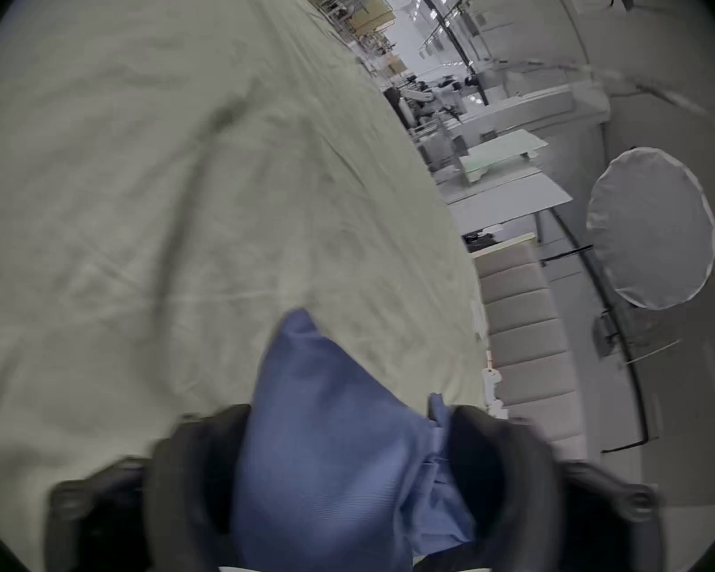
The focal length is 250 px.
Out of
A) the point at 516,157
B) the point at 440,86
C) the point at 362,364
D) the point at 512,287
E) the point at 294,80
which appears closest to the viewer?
the point at 362,364

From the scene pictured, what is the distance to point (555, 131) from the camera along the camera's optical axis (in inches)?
165.20

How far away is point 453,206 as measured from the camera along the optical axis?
340.3cm

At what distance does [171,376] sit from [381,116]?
648mm

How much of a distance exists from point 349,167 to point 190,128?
0.18 m

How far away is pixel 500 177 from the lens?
128.26 inches

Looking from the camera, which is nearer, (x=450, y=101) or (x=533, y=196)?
(x=533, y=196)

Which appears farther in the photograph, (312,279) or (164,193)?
(312,279)

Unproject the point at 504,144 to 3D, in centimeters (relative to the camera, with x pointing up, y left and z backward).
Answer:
(242.6, -247.9, -343.8)

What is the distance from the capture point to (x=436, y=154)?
5042 millimetres

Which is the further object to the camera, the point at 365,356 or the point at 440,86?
the point at 440,86

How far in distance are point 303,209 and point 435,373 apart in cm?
26.9

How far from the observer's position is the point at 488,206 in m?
2.90

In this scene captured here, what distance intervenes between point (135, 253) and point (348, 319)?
0.448ft

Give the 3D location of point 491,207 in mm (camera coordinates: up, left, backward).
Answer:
(1014, -1704, -2856)

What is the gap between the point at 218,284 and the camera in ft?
0.32

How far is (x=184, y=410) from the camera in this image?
69 millimetres

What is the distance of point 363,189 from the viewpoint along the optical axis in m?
0.27

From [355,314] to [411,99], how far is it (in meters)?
4.19

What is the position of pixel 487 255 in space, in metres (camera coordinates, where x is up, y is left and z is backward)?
(0.165, -0.696, -1.242)

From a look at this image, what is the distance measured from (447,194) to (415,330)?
4.07 meters

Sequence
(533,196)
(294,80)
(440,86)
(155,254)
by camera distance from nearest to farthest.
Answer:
(155,254), (294,80), (533,196), (440,86)

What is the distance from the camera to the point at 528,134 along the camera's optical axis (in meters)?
3.22
